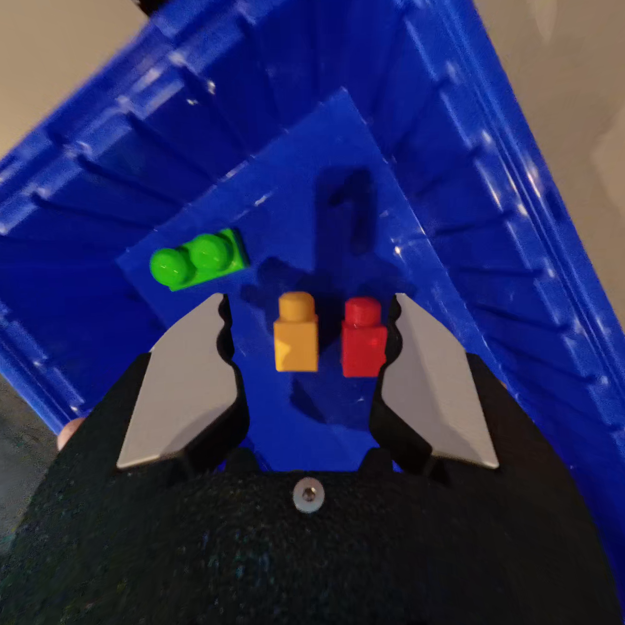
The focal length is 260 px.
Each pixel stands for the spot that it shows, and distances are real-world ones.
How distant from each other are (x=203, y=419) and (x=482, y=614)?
6.1cm

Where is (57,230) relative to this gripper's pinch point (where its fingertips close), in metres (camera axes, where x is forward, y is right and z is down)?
(0.013, -0.151, -0.039)

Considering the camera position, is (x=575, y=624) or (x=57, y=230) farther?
(x=57, y=230)

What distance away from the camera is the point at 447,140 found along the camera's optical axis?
0.419 feet

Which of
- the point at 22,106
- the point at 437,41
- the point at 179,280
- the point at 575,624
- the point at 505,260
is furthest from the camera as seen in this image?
the point at 22,106

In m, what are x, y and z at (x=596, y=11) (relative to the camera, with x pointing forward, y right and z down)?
(0.176, 0.191, -0.203)

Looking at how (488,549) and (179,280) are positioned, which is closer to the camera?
(488,549)

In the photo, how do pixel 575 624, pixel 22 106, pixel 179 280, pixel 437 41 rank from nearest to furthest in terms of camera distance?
1. pixel 575 624
2. pixel 437 41
3. pixel 179 280
4. pixel 22 106

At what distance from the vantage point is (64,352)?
0.160 metres

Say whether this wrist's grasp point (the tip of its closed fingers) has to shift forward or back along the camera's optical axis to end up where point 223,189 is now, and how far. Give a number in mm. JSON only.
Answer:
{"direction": "forward", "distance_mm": 68}

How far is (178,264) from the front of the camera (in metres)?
0.186

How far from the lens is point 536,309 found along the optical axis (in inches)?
5.41

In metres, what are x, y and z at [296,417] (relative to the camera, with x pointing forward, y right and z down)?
(0.249, -0.015, 0.099)

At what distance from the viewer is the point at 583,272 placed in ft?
0.378

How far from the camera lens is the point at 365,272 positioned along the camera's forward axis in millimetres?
218

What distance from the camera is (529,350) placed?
0.547ft

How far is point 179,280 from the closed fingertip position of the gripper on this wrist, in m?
0.107

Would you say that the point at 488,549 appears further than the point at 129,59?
No

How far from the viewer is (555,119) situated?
0.190m

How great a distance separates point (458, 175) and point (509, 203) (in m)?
0.030

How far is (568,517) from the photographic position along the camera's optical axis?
4.9cm

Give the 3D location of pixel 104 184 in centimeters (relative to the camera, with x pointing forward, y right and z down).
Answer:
(14.5, -11.5, -7.1)

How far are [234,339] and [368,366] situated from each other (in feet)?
0.393

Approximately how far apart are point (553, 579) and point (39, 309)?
0.791 ft

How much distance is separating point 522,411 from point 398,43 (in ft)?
0.526

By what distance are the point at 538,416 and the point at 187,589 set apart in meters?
0.274

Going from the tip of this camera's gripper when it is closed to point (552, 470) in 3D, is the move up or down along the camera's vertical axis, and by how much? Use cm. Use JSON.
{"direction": "down", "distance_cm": 4.4}
